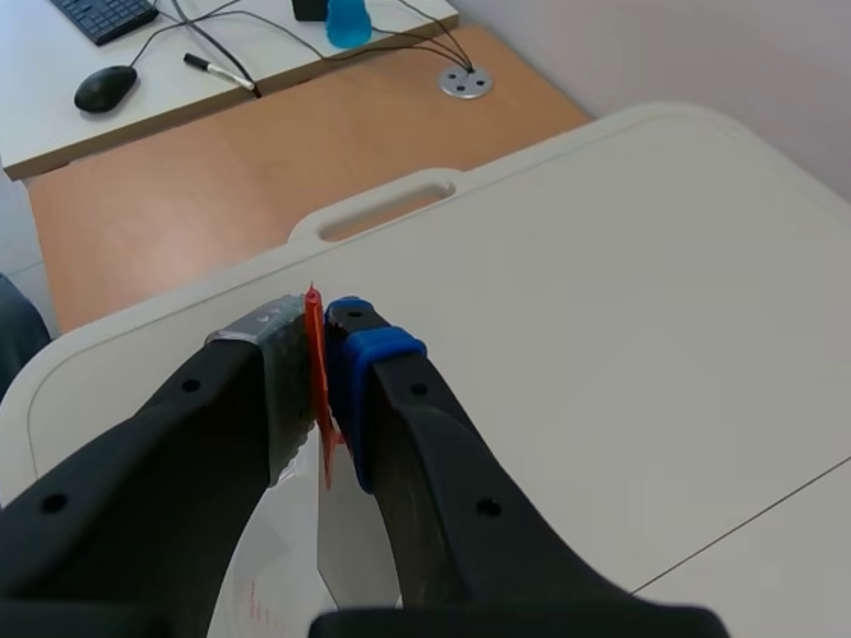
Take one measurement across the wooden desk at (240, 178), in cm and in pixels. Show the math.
True size ≈ 68.5 cm
Opposite edges: (44, 257), (526, 63)
Apparent size = sqrt((526 - 44)^2 + (257 - 63)^2) = 520 px
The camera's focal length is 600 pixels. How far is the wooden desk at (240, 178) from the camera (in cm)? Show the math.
Distance from the camera = focal length * true size / apparent size = 600 * 68.5 / 520 = 79.0 cm
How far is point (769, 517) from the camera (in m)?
0.289
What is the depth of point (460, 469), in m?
0.071
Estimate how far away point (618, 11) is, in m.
0.665
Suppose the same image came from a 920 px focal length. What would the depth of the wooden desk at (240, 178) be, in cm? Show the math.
Distance from the camera = focal length * true size / apparent size = 920 * 68.5 / 520 = 121.2 cm
